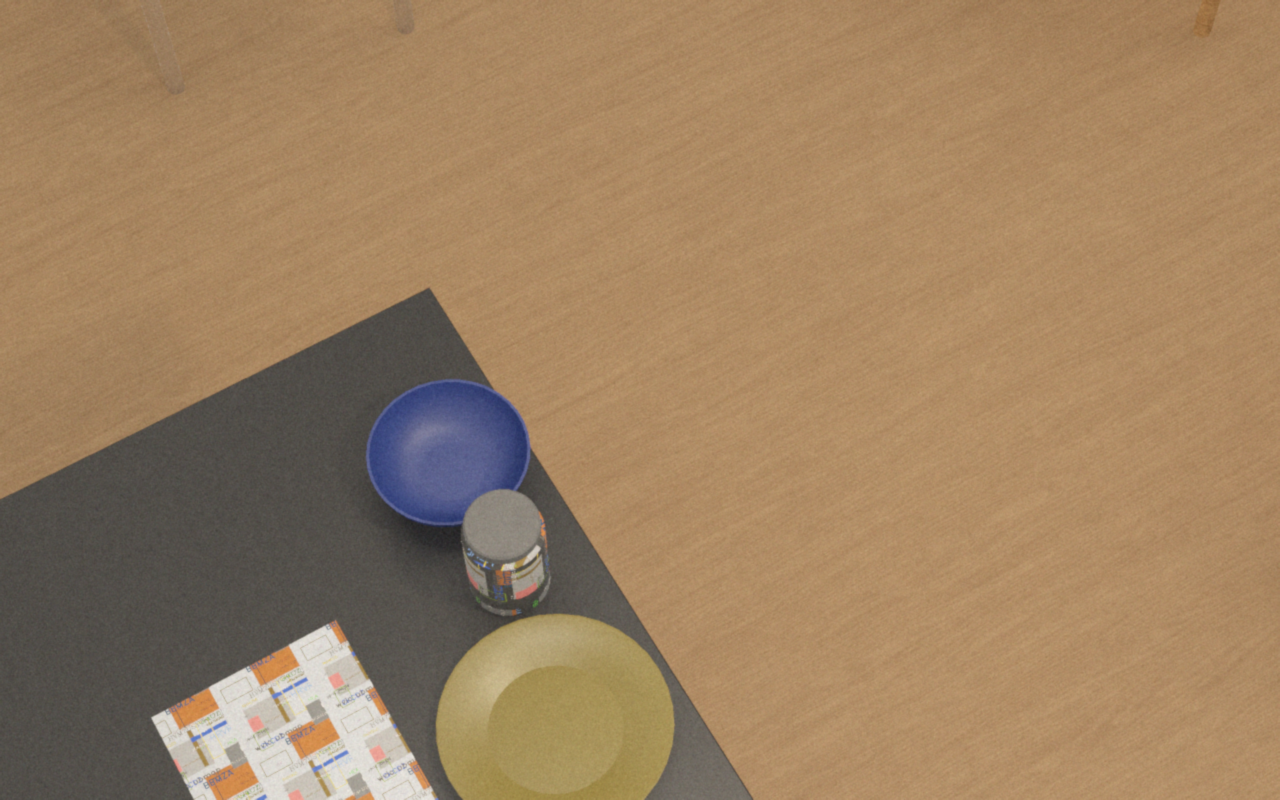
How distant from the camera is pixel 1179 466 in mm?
3511

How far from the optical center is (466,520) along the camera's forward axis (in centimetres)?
240.8

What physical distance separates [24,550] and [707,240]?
1.44m

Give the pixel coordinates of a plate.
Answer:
(555,714)

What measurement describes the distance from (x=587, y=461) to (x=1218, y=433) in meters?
0.92

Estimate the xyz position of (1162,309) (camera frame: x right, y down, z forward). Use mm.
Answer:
(786, -136, 3638)

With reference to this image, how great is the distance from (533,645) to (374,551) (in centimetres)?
20.5

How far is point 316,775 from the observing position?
7.965 ft

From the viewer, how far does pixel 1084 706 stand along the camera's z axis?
3.34 metres

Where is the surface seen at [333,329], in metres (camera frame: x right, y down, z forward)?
(-0.462, -0.106, 3.641)

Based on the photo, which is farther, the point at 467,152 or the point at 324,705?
the point at 467,152

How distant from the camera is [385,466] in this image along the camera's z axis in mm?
2569

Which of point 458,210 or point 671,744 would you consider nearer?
point 671,744

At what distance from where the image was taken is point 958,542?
3.46 meters

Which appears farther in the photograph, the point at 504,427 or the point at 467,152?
the point at 467,152

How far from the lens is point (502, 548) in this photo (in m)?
2.39

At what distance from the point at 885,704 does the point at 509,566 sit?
3.544ft

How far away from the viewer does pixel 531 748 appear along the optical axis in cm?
243.4
